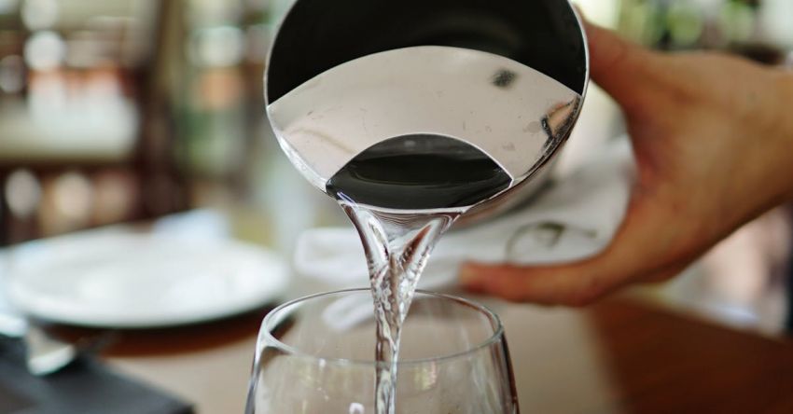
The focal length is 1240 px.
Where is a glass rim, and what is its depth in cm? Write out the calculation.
Location: (372, 362)
Edges: (260, 330), (503, 328)
Size in the image = sqrt((503 - 260)**2 + (330 - 328)**2) = 243 px
Real size ~ 7.5 cm
Depth = focal length * real size / size in the image = 1240 * 7.5 / 243 = 38.3 cm
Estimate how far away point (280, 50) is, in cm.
42.2
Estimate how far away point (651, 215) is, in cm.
52.5
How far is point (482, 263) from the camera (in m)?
0.54
